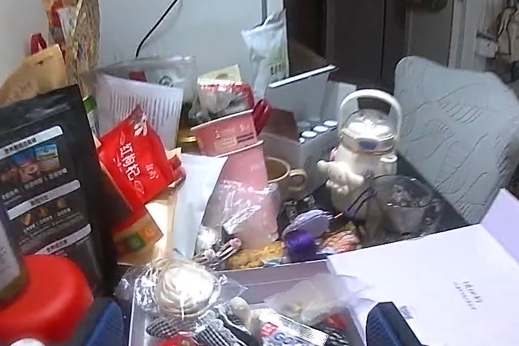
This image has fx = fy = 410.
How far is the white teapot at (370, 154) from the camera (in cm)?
61.2
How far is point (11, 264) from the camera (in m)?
0.262
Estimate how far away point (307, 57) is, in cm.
113.7
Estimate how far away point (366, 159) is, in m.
0.563
